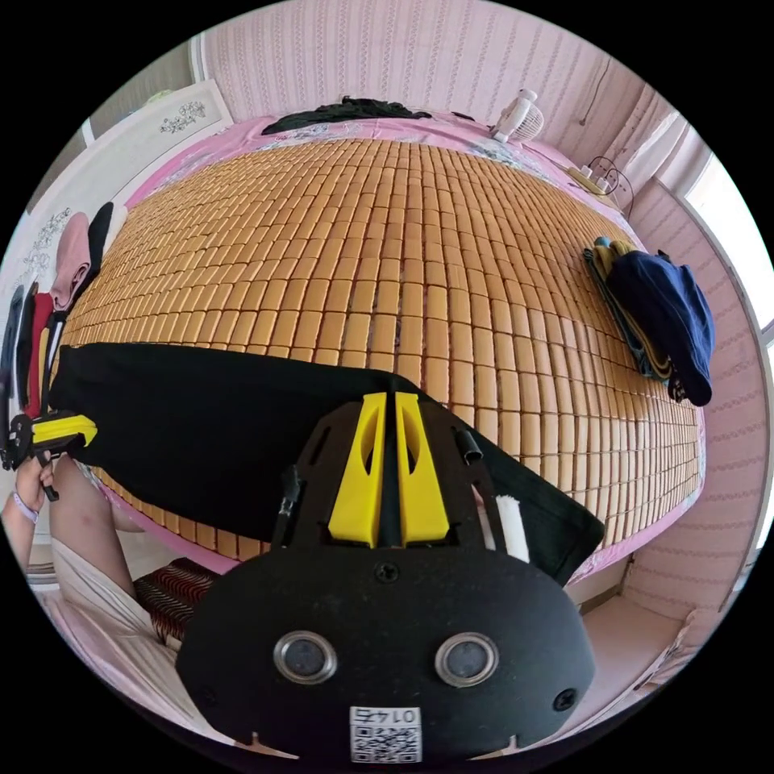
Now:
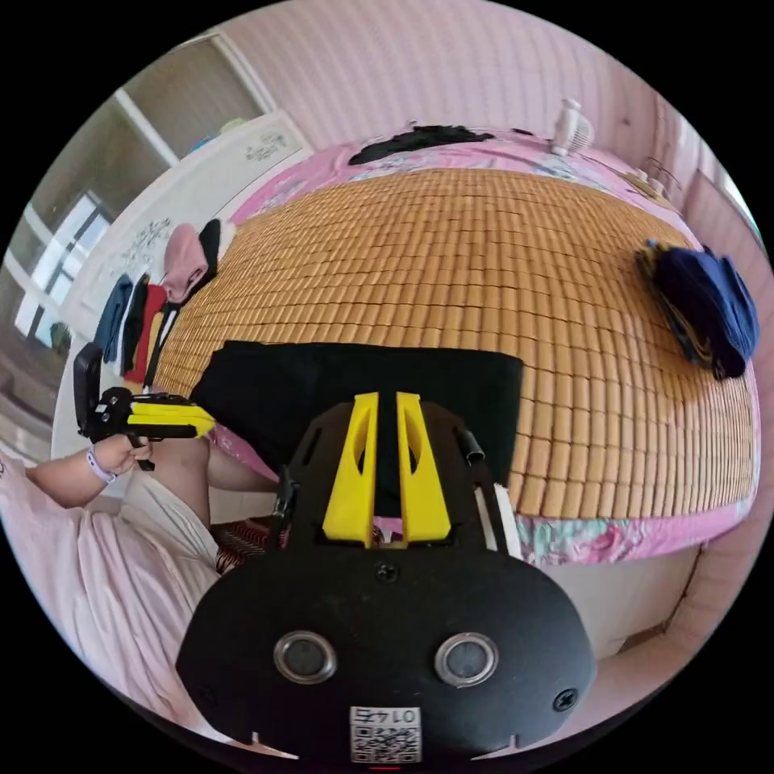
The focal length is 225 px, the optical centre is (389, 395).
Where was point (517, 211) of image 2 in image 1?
[448, 189]
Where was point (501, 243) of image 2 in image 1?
[427, 225]
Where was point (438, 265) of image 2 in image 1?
[340, 251]
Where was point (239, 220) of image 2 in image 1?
[134, 202]
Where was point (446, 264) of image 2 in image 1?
[351, 251]
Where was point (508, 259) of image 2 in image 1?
[436, 246]
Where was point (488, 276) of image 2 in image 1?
[409, 268]
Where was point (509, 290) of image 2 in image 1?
[438, 290]
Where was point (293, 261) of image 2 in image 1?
[167, 251]
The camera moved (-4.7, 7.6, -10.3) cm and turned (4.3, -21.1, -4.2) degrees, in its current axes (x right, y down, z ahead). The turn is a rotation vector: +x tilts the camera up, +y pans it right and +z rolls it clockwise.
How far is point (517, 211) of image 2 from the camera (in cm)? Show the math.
Match in image 1: (448, 189)
Lens distortion: too large to triangulate
Depth by eye ≈ 42.7 cm
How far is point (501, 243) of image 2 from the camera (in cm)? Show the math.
Match in image 1: (427, 225)
Lens distortion: too large to triangulate
Depth by eye ≈ 40.3 cm
